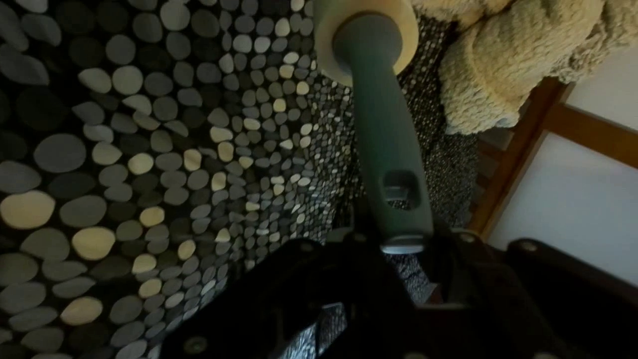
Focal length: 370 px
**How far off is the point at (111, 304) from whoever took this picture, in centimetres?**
Around 50.1 centimetres.

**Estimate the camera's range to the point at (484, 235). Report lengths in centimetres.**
118.4 centimetres from the camera.

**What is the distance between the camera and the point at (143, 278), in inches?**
I'd estimate 20.3 inches.

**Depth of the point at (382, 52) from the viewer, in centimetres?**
Maybe 20.0 centimetres.

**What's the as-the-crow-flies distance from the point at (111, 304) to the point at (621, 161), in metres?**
Looks like 1.117 metres.

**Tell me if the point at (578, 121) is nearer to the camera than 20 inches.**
no

